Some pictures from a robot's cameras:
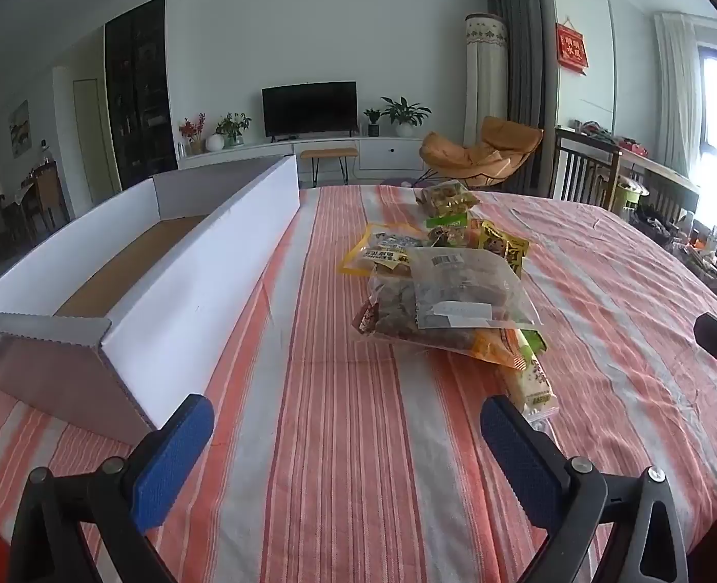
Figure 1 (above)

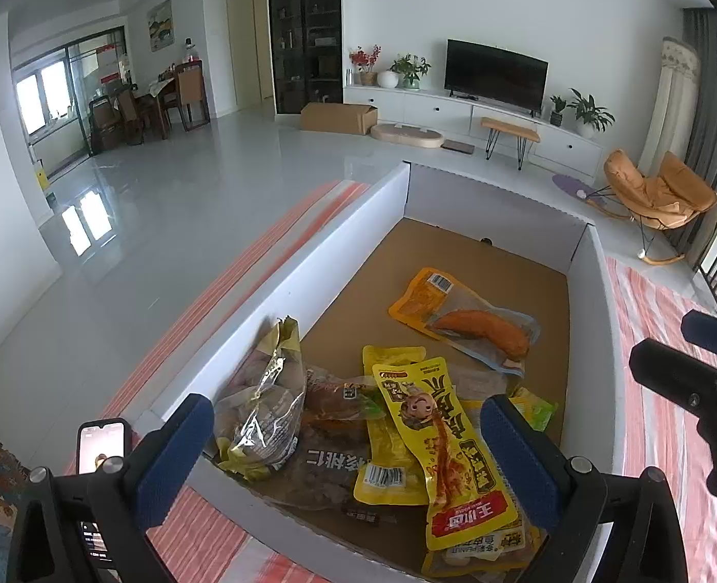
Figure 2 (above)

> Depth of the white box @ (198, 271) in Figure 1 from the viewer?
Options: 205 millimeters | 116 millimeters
205 millimeters
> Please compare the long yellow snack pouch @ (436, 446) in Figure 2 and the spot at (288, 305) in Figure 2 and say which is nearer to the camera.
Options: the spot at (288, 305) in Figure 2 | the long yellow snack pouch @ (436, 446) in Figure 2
the long yellow snack pouch @ (436, 446) in Figure 2
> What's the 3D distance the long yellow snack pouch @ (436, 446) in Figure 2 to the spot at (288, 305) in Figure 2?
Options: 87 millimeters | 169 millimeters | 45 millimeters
169 millimeters
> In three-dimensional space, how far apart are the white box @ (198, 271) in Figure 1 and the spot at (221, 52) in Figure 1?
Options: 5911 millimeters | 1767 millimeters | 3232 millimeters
3232 millimeters
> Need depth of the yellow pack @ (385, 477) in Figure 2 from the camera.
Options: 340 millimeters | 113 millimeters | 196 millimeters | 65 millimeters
196 millimeters
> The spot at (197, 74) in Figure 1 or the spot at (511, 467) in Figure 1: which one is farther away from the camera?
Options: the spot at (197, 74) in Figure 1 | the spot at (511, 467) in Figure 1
the spot at (197, 74) in Figure 1
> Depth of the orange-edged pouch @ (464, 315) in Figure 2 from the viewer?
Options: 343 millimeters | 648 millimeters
343 millimeters
